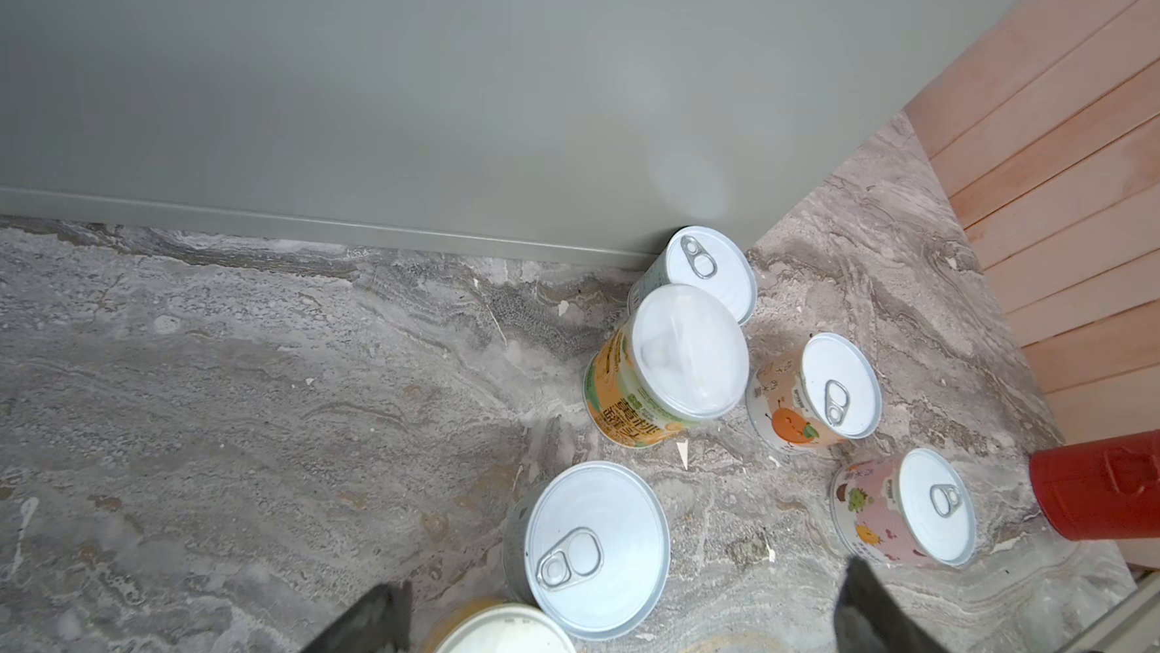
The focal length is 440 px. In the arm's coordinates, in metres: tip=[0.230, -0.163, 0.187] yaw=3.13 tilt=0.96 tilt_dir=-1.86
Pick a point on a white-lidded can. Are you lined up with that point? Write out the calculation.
White-lidded can: pixel (704, 261)
Where the gripper would land if lowered vertically: (489, 587)
Error right in the picture ≈ 0.116 m
Error up in the picture ≈ 0.191 m
Picture right, in the arm's axes = (cos(yaw), sin(yaw)) = (cos(3.13), sin(3.13)) = (-1.000, 0.012)
Picture up, in the arm's axes = (-sin(yaw), cos(yaw)) = (-0.012, -1.000)
Move = error right × picture right + error up × picture up = 0.116 × (-1.000, 0.012) + 0.191 × (-0.012, -1.000) = (-0.118, -0.190) m
Target = tip + move = (0.230, -0.163) + (-0.118, -0.190) = (0.112, -0.353) m
Distance to move = √((-0.118)² + (-0.190)²) = 0.224 m
Lined up (within 0.02 m)? 0.224 ≥ 0.02, so no
